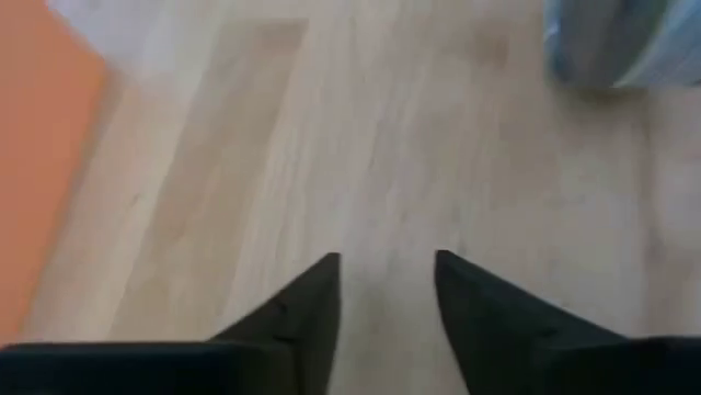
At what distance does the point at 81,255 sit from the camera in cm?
16.0

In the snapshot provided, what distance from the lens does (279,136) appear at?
157 millimetres

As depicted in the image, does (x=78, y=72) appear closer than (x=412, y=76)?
No

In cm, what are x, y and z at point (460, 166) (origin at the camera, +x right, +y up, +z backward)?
(4.0, 1.3, -13.3)

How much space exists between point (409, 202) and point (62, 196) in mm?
168

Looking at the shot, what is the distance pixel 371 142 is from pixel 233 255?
0.07 meters

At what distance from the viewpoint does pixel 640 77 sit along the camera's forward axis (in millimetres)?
105

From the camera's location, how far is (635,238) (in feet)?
0.37

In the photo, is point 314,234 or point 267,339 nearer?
point 267,339

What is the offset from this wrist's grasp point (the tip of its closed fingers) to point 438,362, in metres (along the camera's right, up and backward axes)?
(0.017, -0.033, -0.004)

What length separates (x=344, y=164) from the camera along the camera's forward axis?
14.5 centimetres

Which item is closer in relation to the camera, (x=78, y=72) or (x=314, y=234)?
(x=314, y=234)

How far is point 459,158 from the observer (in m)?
0.14

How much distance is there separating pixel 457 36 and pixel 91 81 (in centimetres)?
18.9

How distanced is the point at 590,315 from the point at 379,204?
3.02 inches

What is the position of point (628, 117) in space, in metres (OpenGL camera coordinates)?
(0.098, 0.030, -0.125)

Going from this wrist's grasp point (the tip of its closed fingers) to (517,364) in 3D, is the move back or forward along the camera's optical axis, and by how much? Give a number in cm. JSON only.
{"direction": "back", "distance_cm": 4.8}

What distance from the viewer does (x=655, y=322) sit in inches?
4.10

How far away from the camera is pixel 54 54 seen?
16.8 centimetres

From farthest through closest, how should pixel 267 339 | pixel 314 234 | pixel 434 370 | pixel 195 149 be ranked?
pixel 195 149, pixel 314 234, pixel 434 370, pixel 267 339

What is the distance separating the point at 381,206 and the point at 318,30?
9.7 centimetres

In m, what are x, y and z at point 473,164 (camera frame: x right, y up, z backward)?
(0.045, 0.014, -0.133)

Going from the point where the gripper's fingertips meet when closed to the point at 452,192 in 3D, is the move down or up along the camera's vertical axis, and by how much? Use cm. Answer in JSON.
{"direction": "up", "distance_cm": 2.2}

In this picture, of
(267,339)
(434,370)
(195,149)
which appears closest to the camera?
(267,339)

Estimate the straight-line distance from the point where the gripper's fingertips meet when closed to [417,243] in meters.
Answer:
0.02

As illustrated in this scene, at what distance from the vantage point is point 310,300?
73 mm

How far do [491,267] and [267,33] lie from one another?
152mm
